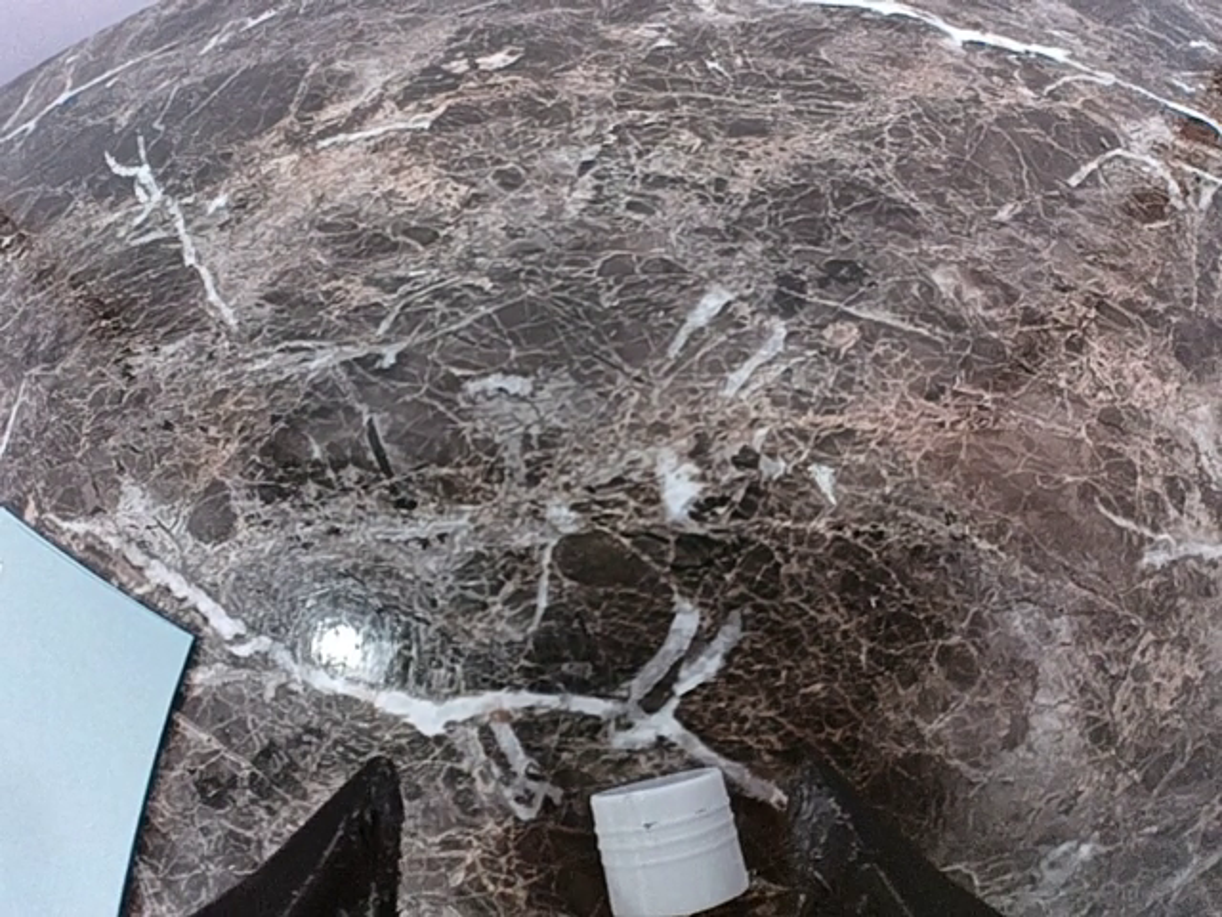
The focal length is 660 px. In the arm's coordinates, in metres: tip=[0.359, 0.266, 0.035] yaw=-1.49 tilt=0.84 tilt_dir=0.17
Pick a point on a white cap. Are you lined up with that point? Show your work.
White cap: at (669, 835)
Going straight down, the gripper lands at: (600, 786)
Gap right in the image ~ 0.011 m
Gap up in the image ~ -0.008 m
Image right, in the arm's axes = (cos(yaw), sin(yaw)) = (cos(-1.49), sin(-1.49)) = (0.081, -0.997)
Image up, in the arm's axes = (-sin(yaw), cos(yaw)) = (0.997, 0.081)
Move = gap right * image right + gap up * image up = 0.011 * (0.081, -0.997) + (-0.008) * (0.997, 0.081) = (-0.007, -0.012) m
Target = tip + move = (0.359, 0.266) + (-0.007, -0.012) = (0.352, 0.254) m
Length of the move = sqrt((-0.007)**2 + (-0.012)**2) = 0.014 m
Lined up (within 0.02 m)? 0.014 < 0.02, so yes
